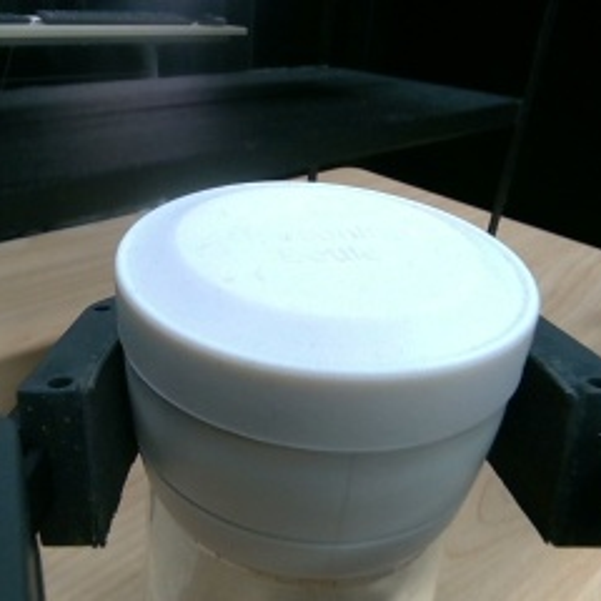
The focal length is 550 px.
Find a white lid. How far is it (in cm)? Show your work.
Pixel: (331, 311)
Edges: (118, 316), (537, 316)
Size in pixels = 537 - 118 = 419 px
True size: about 5.4 cm
Depth = focal length * true size / size in pixels = 550 * 5.4 / 419 = 7.1 cm
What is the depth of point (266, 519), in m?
0.069
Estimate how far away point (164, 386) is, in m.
0.067
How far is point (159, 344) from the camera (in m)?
0.065
